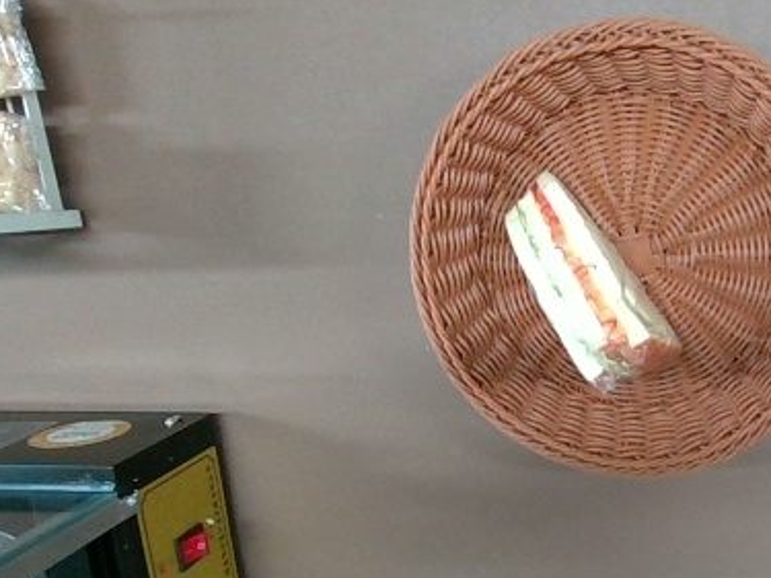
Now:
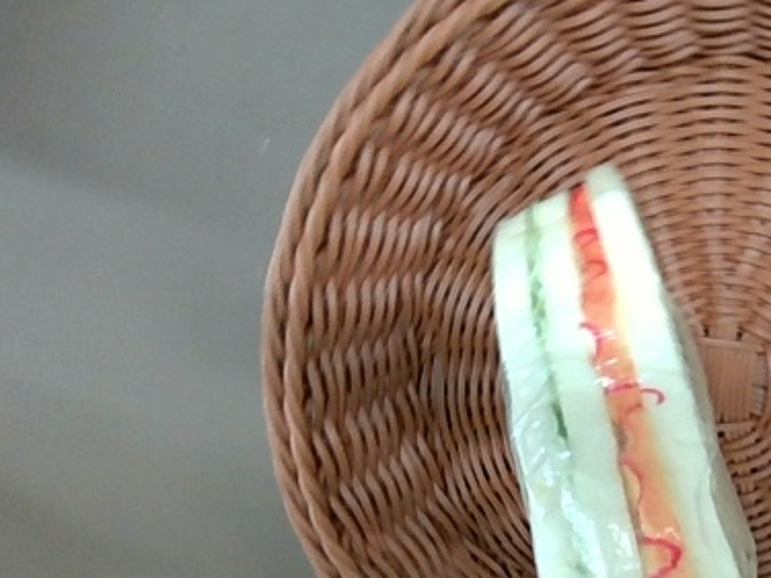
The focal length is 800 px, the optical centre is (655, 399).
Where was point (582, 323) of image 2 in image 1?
[555, 247]
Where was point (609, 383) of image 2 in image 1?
[573, 268]
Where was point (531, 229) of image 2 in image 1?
[520, 213]
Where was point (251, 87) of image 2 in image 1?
[365, 189]
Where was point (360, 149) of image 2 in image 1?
[434, 203]
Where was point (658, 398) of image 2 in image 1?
[593, 267]
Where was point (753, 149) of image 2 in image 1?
[612, 138]
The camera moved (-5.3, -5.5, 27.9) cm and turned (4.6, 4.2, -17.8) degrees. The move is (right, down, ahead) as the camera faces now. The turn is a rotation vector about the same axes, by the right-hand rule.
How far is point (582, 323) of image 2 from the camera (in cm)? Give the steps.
Same point in image 1: (555, 247)
Lens distortion: small
With the camera's turn undone = (555, 247) rotated by (-4.6, -4.2, 17.8) degrees = (539, 278)
Shift in y = 278 − 323 = -45 px
Pixels from centre = 278 − 399 = -121 px
Depth = (focal length × move down − pixels from centre × move ahead) ÷ shift = (800 × (-5.5) − (-121) × 27.9) ÷ (-45) = (-4400 − (-3375.9)) ÷ (-45) = -1024.1 ÷ (-45) = 22.8 cm
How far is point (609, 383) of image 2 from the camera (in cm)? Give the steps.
Same point in image 1: (573, 268)
Lens distortion: small
With the camera's turn undone = (573, 268) rotated by (-4.6, -4.2, 17.8) degrees = (550, 304)
Shift in y = 304 − 383 = -79 px
Pixels from centre = 304 − 399 = -95 px
Depth = (focal length × move down − pixels from centre × move ahead) ÷ shift = (800 × (-5.5) − (-95) × 27.9) ÷ (-79) = (-4400 − (-2650.5)) ÷ (-79) = -1749.5 ÷ (-79) = 22.1 cm
